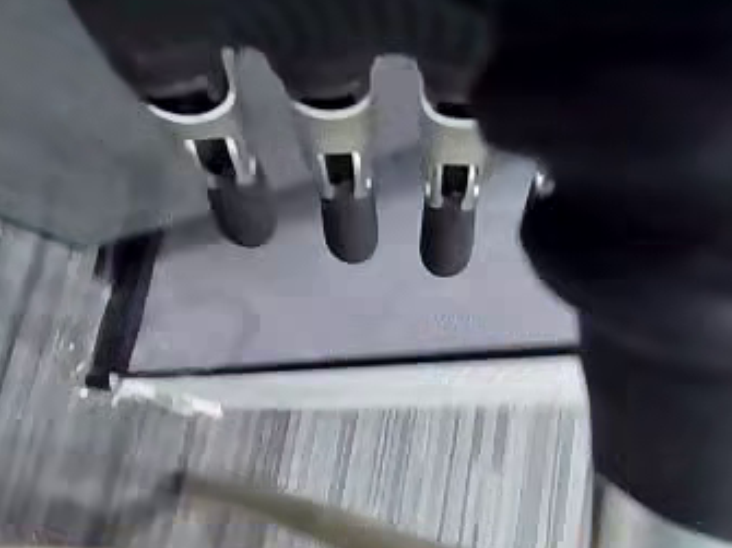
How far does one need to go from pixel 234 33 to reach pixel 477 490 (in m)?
1.036

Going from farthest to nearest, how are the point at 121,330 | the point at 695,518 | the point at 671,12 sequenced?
the point at 121,330 > the point at 695,518 > the point at 671,12

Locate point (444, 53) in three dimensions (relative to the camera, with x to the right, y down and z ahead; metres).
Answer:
(0.008, -0.021, 0.068)

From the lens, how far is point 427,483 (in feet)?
3.104

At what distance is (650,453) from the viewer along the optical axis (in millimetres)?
64

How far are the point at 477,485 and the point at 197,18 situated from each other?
103.6 centimetres

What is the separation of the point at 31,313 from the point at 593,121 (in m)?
0.693

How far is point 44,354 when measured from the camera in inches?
25.92

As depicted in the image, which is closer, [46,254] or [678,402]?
[678,402]

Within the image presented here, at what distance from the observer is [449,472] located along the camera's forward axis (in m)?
0.983

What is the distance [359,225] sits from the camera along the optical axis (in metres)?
0.207

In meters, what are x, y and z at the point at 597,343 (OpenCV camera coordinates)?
(0.023, 0.007, 0.063)

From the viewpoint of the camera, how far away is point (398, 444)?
91.9 centimetres

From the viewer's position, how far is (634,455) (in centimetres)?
6.6

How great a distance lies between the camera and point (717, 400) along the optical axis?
5.7 cm

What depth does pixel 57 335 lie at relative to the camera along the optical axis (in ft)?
2.198

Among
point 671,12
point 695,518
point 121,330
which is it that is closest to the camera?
point 671,12

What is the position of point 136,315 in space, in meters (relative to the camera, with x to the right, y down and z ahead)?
(-0.209, 0.041, 0.633)

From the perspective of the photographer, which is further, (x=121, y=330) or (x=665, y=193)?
(x=121, y=330)

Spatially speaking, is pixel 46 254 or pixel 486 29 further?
pixel 46 254

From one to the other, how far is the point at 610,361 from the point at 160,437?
28.20 inches

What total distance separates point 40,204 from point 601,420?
2.052ft

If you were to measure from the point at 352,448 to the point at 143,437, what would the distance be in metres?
0.275
